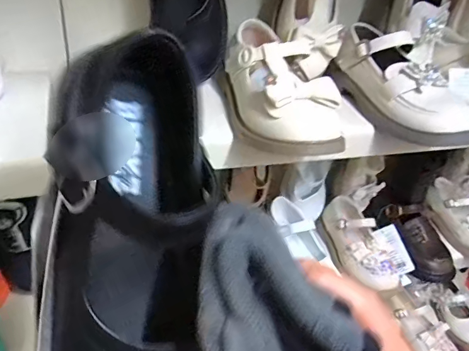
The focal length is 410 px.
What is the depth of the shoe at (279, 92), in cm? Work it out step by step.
Opposite edges: (259, 19), (259, 147)
Actual size parallel to the image plane ≈ 13.8 cm
Apparent size = 147 - 19 = 128 px
Distance from the camera = focal length · actual size / apparent size = 410 · 13.8 / 128 = 44.2 cm
